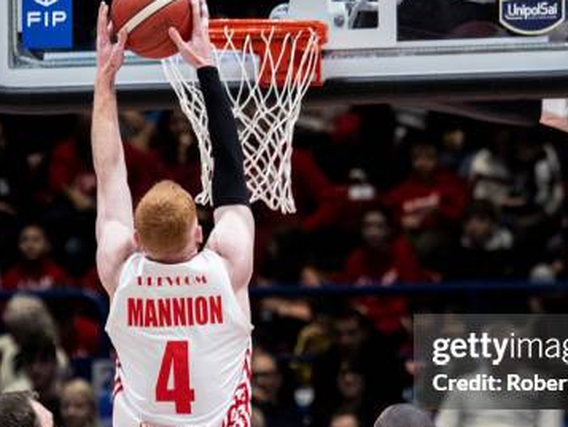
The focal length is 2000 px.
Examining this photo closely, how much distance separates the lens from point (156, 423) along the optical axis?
6088 mm

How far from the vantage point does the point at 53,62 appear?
24.4 ft

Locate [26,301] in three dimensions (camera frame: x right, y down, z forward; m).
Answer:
(-1.43, 0.49, 11.10)

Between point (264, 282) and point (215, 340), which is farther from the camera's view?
point (264, 282)

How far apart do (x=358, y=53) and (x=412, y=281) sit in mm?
5021

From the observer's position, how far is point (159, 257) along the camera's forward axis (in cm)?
606

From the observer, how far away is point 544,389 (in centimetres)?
1039

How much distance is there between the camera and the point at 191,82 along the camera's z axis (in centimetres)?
714

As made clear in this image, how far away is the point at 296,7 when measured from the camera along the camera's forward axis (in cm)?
727

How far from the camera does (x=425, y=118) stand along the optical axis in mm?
13694

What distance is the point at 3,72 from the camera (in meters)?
7.43

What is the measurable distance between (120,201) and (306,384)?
19.2 feet

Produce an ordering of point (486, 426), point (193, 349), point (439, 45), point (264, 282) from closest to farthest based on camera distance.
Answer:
point (193, 349) → point (439, 45) → point (486, 426) → point (264, 282)

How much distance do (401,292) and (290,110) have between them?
4.00m

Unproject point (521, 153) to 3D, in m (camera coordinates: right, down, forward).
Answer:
(1.54, -0.39, 12.93)

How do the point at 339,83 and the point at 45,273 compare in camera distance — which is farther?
the point at 45,273

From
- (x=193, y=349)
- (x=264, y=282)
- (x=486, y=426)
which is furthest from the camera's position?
(x=264, y=282)

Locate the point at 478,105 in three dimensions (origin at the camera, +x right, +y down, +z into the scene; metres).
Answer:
(0.71, -0.40, 7.35)

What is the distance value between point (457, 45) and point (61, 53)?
4.91ft

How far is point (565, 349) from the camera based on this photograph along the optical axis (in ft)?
34.3

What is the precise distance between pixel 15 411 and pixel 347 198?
6931 millimetres

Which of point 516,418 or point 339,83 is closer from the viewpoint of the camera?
point 339,83

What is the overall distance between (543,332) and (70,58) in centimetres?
415
